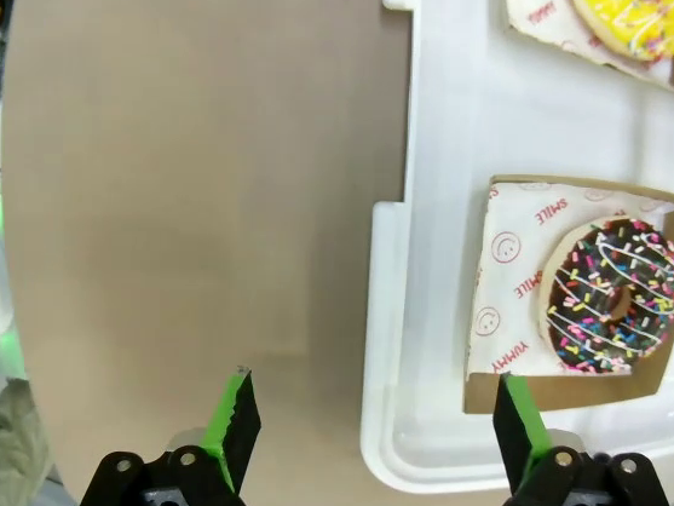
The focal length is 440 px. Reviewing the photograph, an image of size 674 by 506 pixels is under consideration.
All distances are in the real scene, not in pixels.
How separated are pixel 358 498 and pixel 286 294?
6.60 inches

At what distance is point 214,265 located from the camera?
0.251 metres

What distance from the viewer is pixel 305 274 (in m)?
0.251

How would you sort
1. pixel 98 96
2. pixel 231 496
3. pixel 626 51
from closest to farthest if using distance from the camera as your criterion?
1. pixel 231 496
2. pixel 626 51
3. pixel 98 96

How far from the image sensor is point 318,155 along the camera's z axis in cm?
23.6

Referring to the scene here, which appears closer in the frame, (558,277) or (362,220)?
(558,277)

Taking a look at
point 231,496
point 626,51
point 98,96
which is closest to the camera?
point 231,496

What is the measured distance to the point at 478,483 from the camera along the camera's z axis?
0.874 feet

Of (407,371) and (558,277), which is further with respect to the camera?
(407,371)

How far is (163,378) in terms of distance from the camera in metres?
0.269

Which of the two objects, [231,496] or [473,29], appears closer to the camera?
[231,496]

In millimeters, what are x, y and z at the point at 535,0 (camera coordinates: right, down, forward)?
(108, -141, 197)

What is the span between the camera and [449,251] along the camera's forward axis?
0.774 feet

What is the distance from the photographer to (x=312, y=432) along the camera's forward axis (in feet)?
0.908

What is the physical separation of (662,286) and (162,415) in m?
0.330

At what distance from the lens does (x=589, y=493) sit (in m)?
0.083

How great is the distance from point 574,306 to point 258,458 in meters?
0.229

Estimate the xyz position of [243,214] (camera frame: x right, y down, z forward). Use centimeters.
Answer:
(-5.3, -2.2, 24.4)

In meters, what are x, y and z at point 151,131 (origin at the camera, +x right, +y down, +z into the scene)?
(-0.108, -0.071, 0.233)

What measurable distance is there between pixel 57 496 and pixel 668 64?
2082mm

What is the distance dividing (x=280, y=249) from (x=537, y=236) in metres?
0.148

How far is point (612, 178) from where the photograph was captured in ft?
0.736

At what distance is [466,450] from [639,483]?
20.3cm
